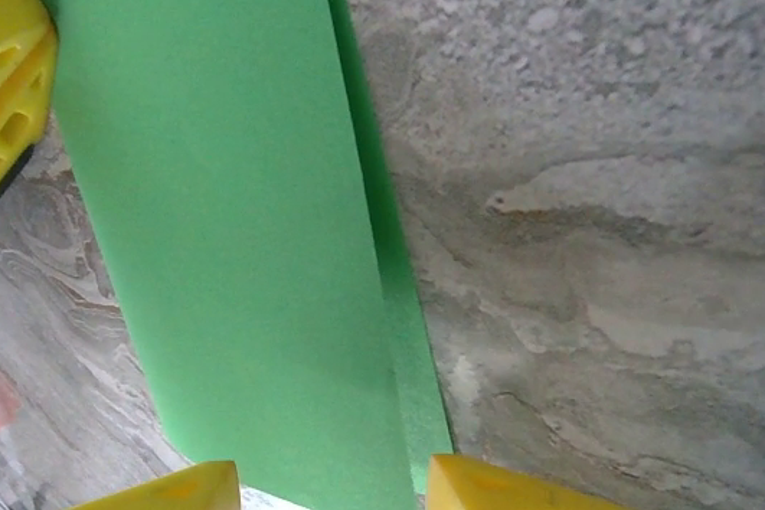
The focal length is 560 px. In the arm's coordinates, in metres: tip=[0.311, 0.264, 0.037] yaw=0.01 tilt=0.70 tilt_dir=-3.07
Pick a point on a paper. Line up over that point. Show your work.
Paper: at (226, 213)
Where the gripper would land: (406, 415)
Gap right in the image ≈ -0.044 m
Gap up in the image ≈ 0.031 m
Image right, in the arm's axes = (cos(yaw), sin(yaw)) = (cos(0.01), sin(0.01)) = (1.000, 0.010)
Image up, in the arm's axes = (-sin(yaw), cos(yaw)) = (-0.010, 1.000)
Move = gap right × image right + gap up × image up = -0.044 × (1.000, 0.010) + 0.031 × (-0.010, 1.000) = (-0.044, 0.031) m
Goal = tip + move = (0.311, 0.264) + (-0.044, 0.031) = (0.267, 0.295) m
Length of the move = √((-0.044)² + 0.031²) = 0.054 m
Lined up before moving (within 0.02 m)? 0.054 ≥ 0.02, so no
